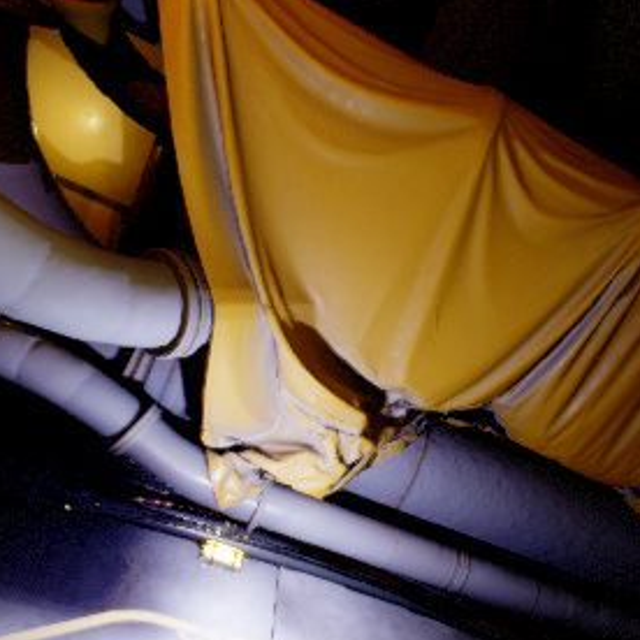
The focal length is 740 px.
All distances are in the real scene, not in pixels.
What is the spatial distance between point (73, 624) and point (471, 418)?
249 centimetres

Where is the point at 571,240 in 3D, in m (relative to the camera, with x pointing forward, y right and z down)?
(3.78, 1.31, -0.40)

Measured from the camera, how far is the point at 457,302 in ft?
12.6

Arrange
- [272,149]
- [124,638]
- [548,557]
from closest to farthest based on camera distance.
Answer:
[124,638] → [272,149] → [548,557]

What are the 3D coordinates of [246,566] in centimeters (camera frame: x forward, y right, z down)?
(363, -35, 123)

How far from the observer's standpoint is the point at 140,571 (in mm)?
3316

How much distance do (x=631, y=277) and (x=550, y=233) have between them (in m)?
0.50

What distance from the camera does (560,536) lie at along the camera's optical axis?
4.27 m

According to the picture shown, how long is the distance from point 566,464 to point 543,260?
4.44ft

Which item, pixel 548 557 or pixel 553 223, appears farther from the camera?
pixel 548 557

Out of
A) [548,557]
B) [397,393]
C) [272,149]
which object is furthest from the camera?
[548,557]

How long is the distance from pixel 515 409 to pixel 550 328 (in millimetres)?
610

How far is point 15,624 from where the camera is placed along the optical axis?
280 centimetres

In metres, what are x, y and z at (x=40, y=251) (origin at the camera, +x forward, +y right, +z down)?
(2.88, -0.96, -0.21)

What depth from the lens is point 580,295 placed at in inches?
151

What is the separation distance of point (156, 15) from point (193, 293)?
4.11 ft

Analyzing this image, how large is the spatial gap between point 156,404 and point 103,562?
0.80m

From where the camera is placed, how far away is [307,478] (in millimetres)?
3742

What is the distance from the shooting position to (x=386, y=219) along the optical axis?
3.68 meters

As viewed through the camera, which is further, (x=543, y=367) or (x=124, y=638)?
(x=543, y=367)

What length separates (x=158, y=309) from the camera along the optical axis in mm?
3205

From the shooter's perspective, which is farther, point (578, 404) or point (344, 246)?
point (578, 404)

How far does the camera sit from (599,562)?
4314 millimetres
